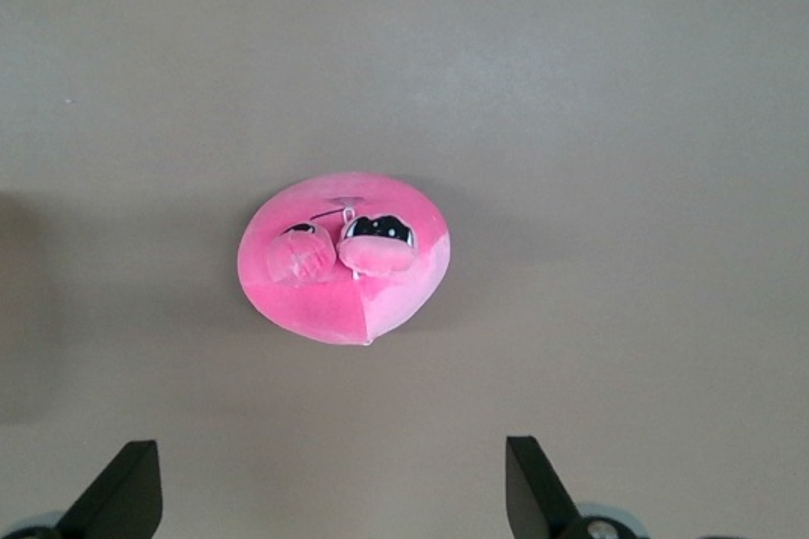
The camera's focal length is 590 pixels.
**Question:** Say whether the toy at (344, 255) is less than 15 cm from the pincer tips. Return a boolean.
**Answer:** False

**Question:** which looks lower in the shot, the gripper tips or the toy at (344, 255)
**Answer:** The gripper tips

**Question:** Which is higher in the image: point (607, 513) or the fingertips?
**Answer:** The fingertips

